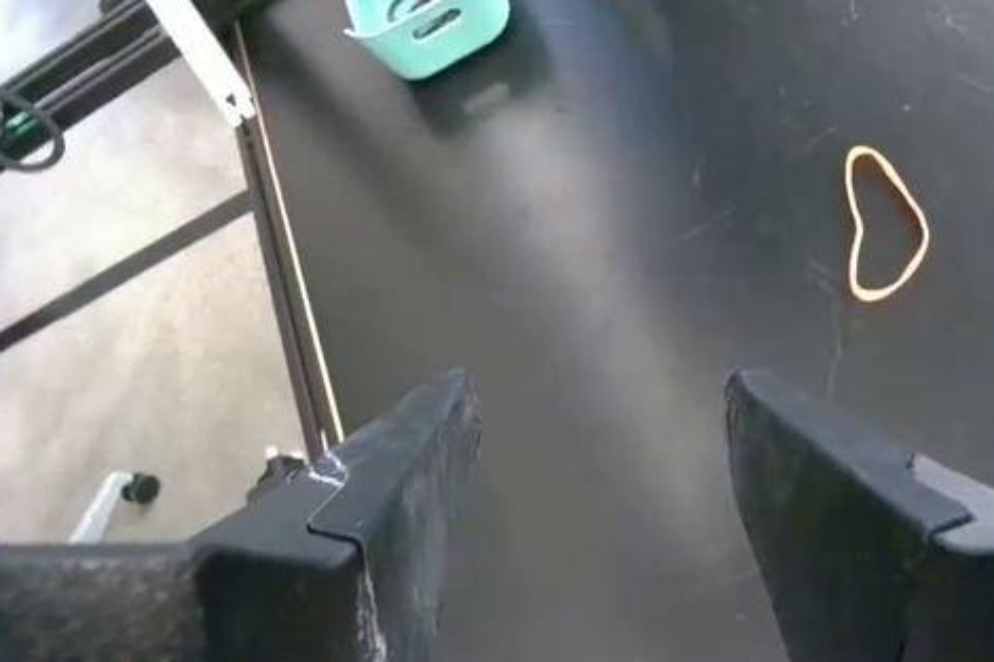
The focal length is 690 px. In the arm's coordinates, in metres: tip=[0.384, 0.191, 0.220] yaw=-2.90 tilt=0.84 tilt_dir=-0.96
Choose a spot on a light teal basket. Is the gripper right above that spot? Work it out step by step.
Light teal basket: pixel (419, 43)
Going straight down, the gripper lands at: (766, 517)
Error right in the image: about -0.167 m
Error up in the image: about 0.278 m
Image right, in the arm's axes = (cos(yaw), sin(yaw)) = (cos(-2.90), sin(-2.90)) = (-0.971, -0.239)
Image up, in the arm's axes = (-sin(yaw), cos(yaw)) = (0.239, -0.971)
Move = error right * image right + error up * image up = -0.167 * (-0.971, -0.239) + 0.278 * (0.239, -0.971) = (0.229, -0.230) m
Target = tip + move = (0.384, 0.191) + (0.229, -0.230) = (0.613, -0.039) m
Length of the move = sqrt(0.229^2 + (-0.230)^2) = 0.325 m
Lined up (within 0.02 m)? 0.325 >= 0.02, so no
